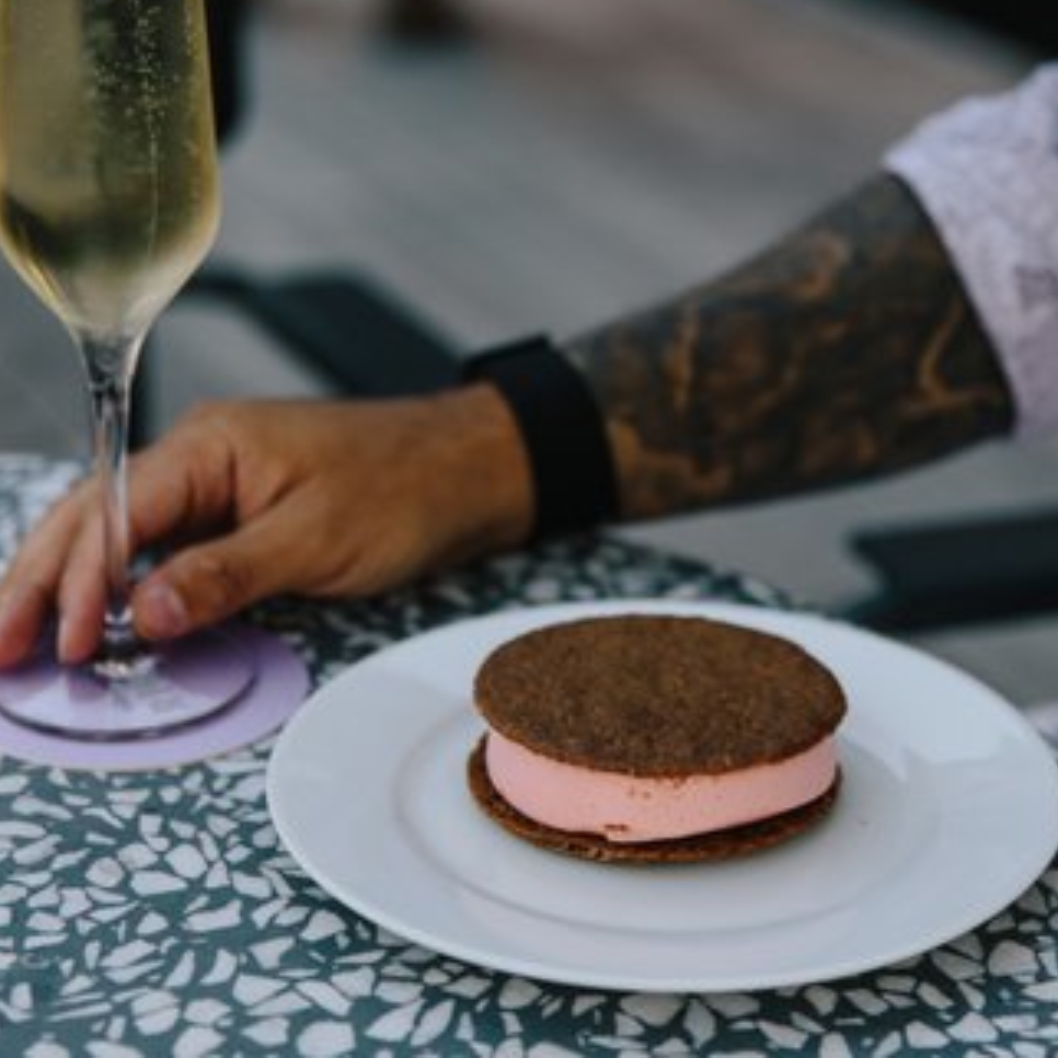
Is the separation between the champagne flute seen at x=106, y=211 and the camera under 230 cm?
(A) No (B) Yes
-> B
Checking: how far is the pink coaster seen at x=142, y=754 from my camera right now?
(A) 195.2 cm (B) 101.0 cm
-> B
Check whether the distance from the camera to the ice cream sandwich seen at x=655, y=737 exceeds 70 cm.
(A) Yes (B) No
-> A
Camera-to-white ceramic plate seen at x=668, y=924 range?
(A) 288.5 cm (B) 52.1 cm (C) 163.1 cm (D) 92.1 cm
-> D
What's the distance to the spot at pixel x=665, y=747 from the camera position?
(A) 150.7 cm (B) 94.0 cm (C) 241.4 cm
-> B
Which is the closer of the two, the spot at pixel x=425, y=497 or the spot at pixel x=688, y=754?
(A) the spot at pixel x=688, y=754 (B) the spot at pixel x=425, y=497
-> A
Give me the range from the camera to the spot at pixel x=106, y=869.
(A) 368.7 cm (B) 48.9 cm (C) 95.9 cm (D) 188.1 cm
-> C
Could you work out the distance between the champagne flute seen at x=106, y=211 and the spot at pixel x=425, y=497?
(A) 9.6 cm (B) 26.6 cm (C) 5.7 cm (D) 15.9 cm
-> D
